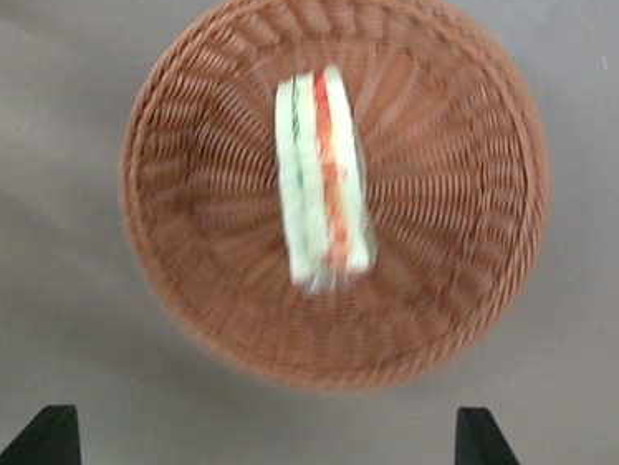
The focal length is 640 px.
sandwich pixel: 323,182
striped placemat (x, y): striped placemat not found
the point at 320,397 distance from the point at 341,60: 27.7cm
